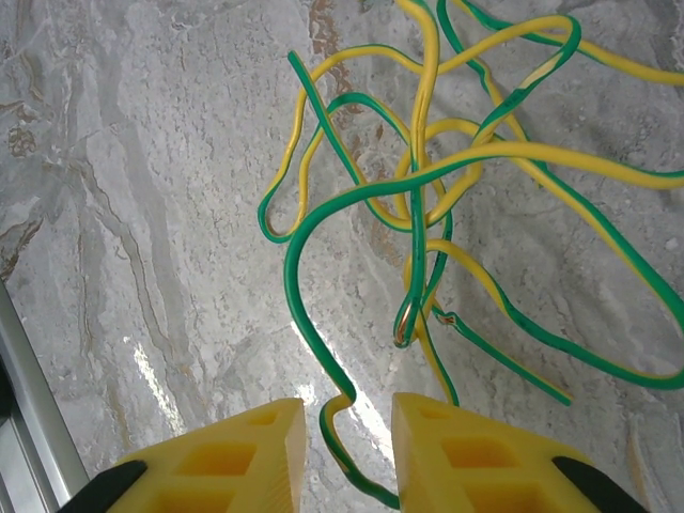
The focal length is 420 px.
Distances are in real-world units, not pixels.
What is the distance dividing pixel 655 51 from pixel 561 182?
1.62 inches

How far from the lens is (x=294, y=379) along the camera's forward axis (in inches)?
5.75

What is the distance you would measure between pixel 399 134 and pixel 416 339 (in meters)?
0.066

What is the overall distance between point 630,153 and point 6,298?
10.91 inches

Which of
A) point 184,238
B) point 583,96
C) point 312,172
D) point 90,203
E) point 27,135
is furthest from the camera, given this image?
point 27,135

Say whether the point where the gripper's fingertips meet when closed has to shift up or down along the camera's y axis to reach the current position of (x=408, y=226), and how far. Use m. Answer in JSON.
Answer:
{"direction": "up", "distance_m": 0.045}

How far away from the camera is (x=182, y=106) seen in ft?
0.576

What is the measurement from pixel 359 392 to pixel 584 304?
0.072m

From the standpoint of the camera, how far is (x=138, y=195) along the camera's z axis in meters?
0.182

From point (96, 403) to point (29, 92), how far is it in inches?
6.52

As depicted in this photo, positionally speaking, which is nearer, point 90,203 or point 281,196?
point 281,196

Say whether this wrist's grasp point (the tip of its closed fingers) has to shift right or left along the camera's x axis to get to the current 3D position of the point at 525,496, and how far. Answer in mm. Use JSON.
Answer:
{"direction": "right", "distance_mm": 25}

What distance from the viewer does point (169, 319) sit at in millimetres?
170

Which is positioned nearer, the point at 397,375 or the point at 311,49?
the point at 397,375

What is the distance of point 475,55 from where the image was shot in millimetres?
129

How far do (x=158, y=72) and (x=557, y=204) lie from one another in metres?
0.170

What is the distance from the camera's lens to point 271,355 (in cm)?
15.0

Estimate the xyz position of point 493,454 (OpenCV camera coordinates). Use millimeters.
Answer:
(26, 34, 71)

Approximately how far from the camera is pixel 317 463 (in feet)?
0.460

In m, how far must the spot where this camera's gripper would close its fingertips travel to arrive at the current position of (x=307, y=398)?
0.054

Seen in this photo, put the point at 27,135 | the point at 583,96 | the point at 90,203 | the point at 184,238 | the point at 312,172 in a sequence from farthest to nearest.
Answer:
the point at 27,135 → the point at 90,203 → the point at 184,238 → the point at 312,172 → the point at 583,96

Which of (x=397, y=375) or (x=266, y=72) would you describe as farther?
(x=266, y=72)

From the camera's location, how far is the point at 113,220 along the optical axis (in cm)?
18.6

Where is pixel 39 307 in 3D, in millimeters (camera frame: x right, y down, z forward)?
(-150, 25, 203)

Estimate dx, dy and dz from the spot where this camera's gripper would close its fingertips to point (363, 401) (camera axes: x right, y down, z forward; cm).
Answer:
(0.6, 1.2, 4.2)

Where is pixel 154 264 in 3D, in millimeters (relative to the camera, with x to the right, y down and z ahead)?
(-80, 3, 175)

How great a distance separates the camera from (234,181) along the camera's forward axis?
0.162 m
